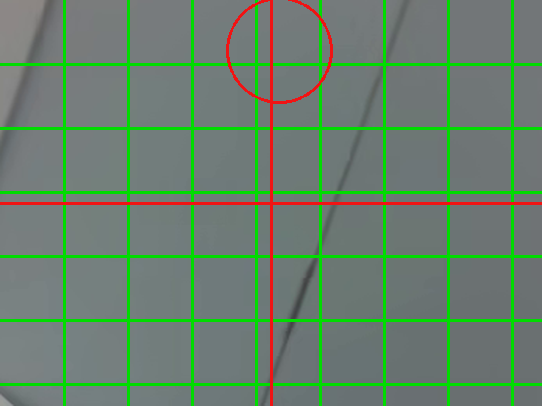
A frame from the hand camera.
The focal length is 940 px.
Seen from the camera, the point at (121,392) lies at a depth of 0.68 meters.
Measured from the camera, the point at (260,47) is 0.65 meters away.
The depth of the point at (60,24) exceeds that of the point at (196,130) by 0.13 meters.
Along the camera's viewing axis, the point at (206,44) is 0.69 meters out.
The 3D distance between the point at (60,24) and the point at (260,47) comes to 0.24 meters.
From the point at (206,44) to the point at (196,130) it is 0.06 meters.
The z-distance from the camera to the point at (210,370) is 0.63 meters.
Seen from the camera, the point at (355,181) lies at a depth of 0.58 meters.
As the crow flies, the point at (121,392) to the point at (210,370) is 0.09 meters.
